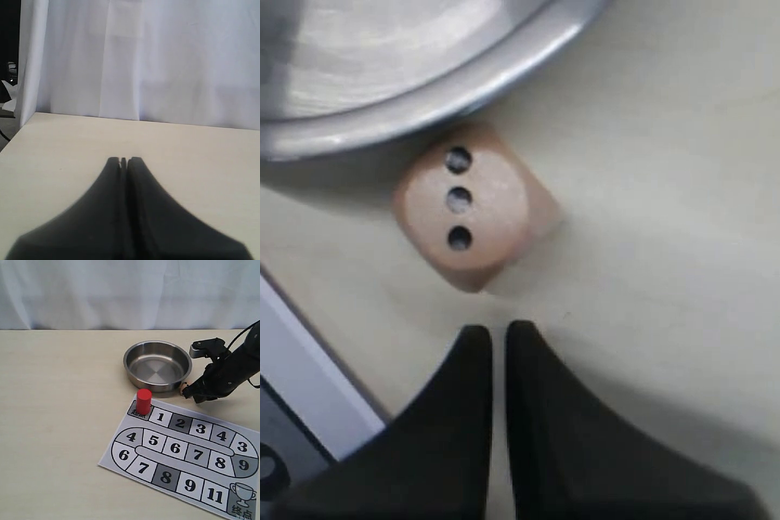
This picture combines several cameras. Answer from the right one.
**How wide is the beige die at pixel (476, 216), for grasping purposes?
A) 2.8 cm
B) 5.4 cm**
A

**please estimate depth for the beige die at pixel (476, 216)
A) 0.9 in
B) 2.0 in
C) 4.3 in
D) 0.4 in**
C

